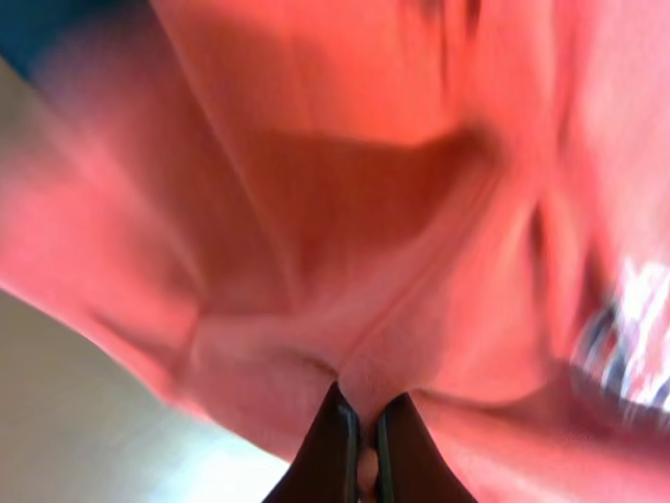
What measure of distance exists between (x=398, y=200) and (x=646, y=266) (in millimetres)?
93

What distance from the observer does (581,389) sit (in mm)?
163

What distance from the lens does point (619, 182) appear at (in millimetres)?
148

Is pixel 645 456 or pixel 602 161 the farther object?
pixel 645 456

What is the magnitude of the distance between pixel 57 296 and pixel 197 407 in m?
0.06

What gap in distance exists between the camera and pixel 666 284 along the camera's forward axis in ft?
0.51

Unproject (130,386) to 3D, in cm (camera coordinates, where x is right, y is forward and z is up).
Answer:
(-7.1, 16.2, -4.7)

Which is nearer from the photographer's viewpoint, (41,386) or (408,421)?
(408,421)

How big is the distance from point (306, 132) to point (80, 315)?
9.8 centimetres

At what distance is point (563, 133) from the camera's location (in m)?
0.14

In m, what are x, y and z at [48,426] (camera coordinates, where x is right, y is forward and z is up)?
(-0.097, 0.159, -0.059)

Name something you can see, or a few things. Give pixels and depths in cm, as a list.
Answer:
- orange-red T-shirt (383, 210): 15.3 cm

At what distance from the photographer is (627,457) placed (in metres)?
0.17

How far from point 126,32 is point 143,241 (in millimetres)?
67

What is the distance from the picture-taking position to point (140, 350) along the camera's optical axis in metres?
0.16

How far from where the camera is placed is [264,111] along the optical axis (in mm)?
149

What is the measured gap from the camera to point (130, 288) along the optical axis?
15.9cm
